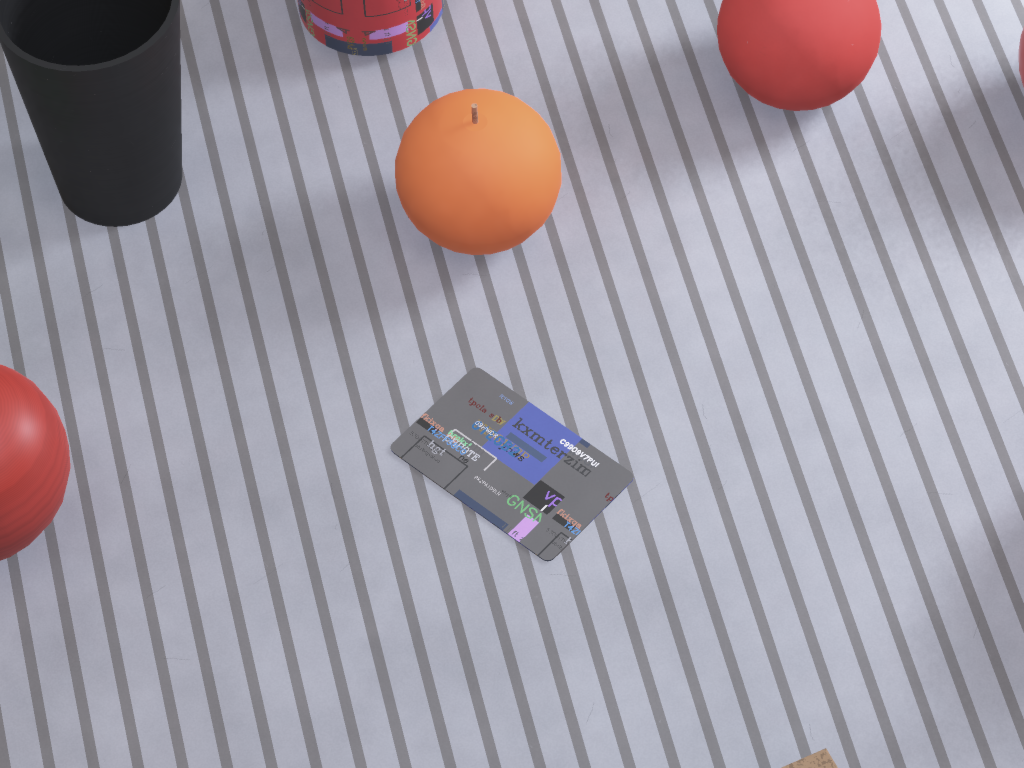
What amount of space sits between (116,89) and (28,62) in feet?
0.12

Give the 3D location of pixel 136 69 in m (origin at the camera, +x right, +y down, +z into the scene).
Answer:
(-0.150, -0.126, 1.335)

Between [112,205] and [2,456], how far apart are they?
172 mm

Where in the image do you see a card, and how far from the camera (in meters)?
(512, 463), 1.344 meters

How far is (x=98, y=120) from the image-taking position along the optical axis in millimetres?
1354

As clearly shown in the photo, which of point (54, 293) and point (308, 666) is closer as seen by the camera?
point (308, 666)

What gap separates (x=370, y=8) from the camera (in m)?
1.44

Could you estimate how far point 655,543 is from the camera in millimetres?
1320

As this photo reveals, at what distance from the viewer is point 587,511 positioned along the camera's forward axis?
1.33 m

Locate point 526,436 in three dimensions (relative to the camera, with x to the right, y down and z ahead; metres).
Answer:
(0.006, 0.021, 1.351)

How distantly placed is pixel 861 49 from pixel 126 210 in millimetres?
318

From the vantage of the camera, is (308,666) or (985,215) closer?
(308,666)

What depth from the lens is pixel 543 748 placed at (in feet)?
4.16

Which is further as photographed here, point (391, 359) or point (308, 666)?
point (391, 359)

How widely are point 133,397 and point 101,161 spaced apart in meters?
0.10

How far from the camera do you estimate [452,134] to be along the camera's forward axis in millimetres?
1365

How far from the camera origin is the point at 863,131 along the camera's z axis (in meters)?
1.44

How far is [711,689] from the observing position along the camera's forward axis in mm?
1280
